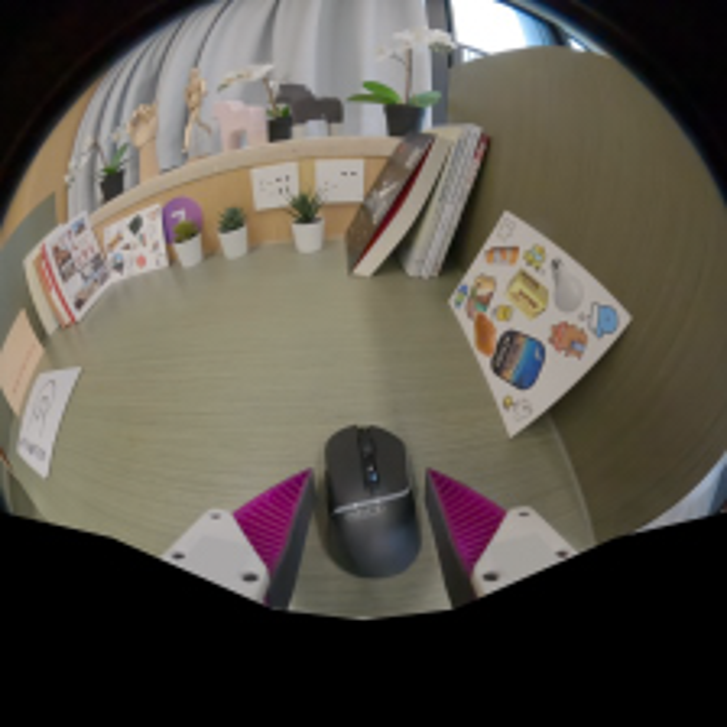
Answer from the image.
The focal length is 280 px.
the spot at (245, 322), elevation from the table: 0.0 inches
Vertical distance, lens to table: 8.0 inches
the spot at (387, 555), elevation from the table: 0.9 inches
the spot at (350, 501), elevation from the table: 1.7 inches
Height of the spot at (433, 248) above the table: 1.9 inches
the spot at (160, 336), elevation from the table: 0.0 inches
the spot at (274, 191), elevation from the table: 4.2 inches
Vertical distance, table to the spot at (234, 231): 2.1 inches
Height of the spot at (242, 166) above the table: 6.7 inches
